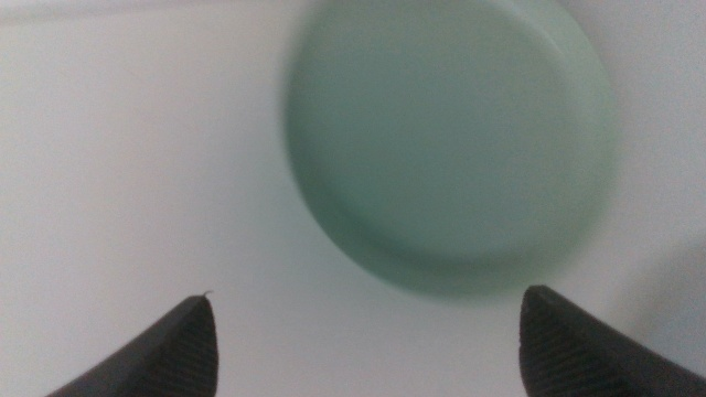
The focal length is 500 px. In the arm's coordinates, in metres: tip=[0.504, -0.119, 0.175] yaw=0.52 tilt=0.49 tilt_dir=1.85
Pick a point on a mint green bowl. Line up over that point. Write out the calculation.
Mint green bowl: pixel (447, 137)
Going straight down, the gripper lands at: (328, 289)
Offset right in the picture ≈ 0.071 m
Offset up in the picture ≈ 0.084 m
Picture right, in the arm's axes = (cos(yaw), sin(yaw)) = (cos(0.52), sin(0.52)) = (0.868, 0.497)
Picture up, in the arm's axes = (-sin(yaw), cos(yaw)) = (-0.497, 0.868)
Move = offset right · picture right + offset up · picture up = 0.071 · (0.868, 0.497) + 0.084 · (-0.497, 0.868) = (0.020, 0.108) m
Target = tip + move = (0.504, -0.119) + (0.020, 0.108) = (0.524, -0.011) m
Length of the move = √(0.020² + 0.108²) = 0.110 m
Lined up before the move (within 0.02 m)? 0.110 ≥ 0.02, so no
